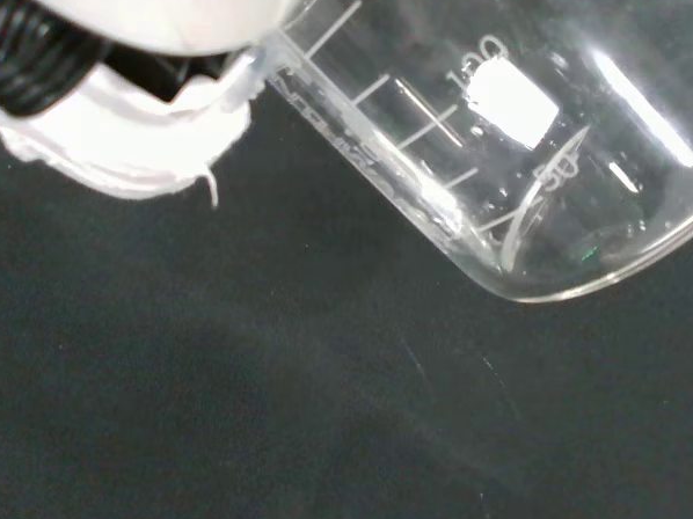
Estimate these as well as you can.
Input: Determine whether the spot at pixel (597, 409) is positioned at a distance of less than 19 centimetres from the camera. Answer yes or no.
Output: No.
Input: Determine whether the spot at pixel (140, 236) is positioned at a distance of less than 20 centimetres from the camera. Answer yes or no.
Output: No.
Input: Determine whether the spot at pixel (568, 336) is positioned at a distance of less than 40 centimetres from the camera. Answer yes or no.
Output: Yes.
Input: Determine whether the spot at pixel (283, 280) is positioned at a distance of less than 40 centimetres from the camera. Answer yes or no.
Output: Yes.
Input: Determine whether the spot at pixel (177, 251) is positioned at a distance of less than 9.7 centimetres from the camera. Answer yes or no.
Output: No.
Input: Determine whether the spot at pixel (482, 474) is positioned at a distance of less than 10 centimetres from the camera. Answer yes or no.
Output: No.
